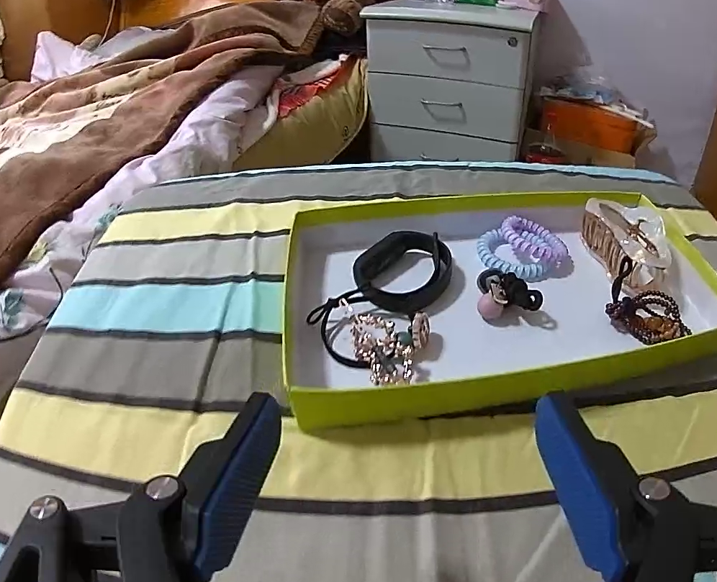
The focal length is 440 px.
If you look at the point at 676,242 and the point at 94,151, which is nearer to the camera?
the point at 676,242

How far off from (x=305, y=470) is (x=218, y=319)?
0.387 ft

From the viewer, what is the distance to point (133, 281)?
1.000 feet

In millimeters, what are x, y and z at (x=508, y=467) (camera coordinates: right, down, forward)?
(68, 84, 187)

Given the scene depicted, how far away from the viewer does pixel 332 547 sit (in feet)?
0.55

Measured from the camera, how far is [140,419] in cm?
21.6

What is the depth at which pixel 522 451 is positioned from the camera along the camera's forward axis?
7.56 inches

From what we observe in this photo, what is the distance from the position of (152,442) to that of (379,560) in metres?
0.13

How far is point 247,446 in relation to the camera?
0.10 meters

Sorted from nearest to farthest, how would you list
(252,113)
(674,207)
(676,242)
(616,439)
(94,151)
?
(616,439) → (676,242) → (674,207) → (94,151) → (252,113)

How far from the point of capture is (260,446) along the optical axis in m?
0.10

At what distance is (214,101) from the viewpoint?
715mm

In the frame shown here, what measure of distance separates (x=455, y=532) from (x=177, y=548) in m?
0.14

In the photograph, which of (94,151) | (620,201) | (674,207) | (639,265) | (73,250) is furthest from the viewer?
(94,151)

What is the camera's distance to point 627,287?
257 mm

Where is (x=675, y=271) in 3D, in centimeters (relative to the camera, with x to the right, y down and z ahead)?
(23.5, -1.4, 26.8)

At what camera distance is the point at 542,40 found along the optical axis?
112.9 centimetres

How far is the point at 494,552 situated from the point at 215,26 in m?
1.24

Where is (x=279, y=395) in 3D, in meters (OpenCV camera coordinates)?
(-0.042, 0.054, 0.226)

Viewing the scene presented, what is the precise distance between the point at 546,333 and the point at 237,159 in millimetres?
663

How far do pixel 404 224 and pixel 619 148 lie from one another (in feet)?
3.50

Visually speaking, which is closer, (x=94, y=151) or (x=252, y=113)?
(x=94, y=151)
